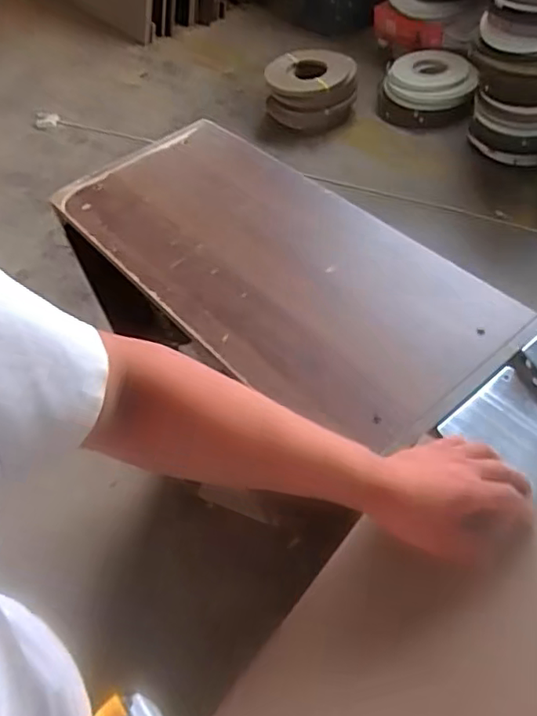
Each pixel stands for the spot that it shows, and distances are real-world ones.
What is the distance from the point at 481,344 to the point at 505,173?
2051 millimetres

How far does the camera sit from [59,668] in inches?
21.60

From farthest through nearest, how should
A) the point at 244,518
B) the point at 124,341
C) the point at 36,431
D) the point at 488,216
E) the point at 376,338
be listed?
1. the point at 488,216
2. the point at 244,518
3. the point at 376,338
4. the point at 124,341
5. the point at 36,431

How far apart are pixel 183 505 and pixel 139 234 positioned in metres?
0.866

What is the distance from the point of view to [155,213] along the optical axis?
1047mm

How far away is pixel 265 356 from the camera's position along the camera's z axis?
0.814 m

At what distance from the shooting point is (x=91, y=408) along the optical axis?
15.07 inches

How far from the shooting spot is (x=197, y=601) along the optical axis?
1.569 m

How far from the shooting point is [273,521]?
5.051 ft

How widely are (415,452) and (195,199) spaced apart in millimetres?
671

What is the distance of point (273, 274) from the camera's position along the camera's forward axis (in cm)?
90.3

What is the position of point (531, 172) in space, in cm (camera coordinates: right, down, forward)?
(114.2, -80.4, 252.8)

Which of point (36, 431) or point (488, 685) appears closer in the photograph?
point (36, 431)

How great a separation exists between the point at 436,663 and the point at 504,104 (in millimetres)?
2467

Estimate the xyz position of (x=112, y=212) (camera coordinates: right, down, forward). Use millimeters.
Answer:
(-264, -250, 1061)

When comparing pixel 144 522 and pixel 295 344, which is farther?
pixel 144 522

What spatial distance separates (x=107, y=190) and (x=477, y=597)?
900mm

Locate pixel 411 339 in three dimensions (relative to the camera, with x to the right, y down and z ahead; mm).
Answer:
(192, -26, 796)

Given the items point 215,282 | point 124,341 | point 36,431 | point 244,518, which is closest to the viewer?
point 36,431

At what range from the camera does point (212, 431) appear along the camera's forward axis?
19.65 inches

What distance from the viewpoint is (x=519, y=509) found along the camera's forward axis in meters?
0.534

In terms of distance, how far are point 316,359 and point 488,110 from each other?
7.144 ft

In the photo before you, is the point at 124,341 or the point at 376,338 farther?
the point at 376,338
